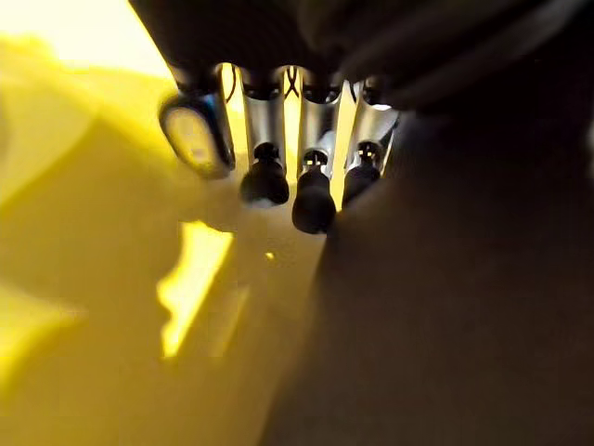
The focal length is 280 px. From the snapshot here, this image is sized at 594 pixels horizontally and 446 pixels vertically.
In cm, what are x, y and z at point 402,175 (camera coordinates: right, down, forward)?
(3.5, -2.0, 10.0)

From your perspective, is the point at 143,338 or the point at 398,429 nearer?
the point at 398,429

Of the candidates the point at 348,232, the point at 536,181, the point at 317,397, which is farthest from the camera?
the point at 348,232

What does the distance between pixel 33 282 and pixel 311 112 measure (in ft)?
0.467

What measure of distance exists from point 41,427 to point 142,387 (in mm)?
40

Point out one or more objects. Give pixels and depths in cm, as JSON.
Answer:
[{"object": "dark housing", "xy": [464, 325], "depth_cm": 5.8}]

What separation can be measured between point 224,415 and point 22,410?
87mm

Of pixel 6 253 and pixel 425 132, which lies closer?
pixel 425 132

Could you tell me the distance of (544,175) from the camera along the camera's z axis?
0.054 metres

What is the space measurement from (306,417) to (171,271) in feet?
0.376

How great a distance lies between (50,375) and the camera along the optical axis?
0.409ft

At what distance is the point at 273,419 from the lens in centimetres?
9.0

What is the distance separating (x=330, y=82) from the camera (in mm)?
84

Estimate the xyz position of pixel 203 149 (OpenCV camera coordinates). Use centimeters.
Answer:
(-2.7, -2.2, 7.6)

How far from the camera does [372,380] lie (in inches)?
3.29

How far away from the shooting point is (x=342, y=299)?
0.106 m

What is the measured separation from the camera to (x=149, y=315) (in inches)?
5.73

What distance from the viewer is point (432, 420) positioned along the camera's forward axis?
0.071 m
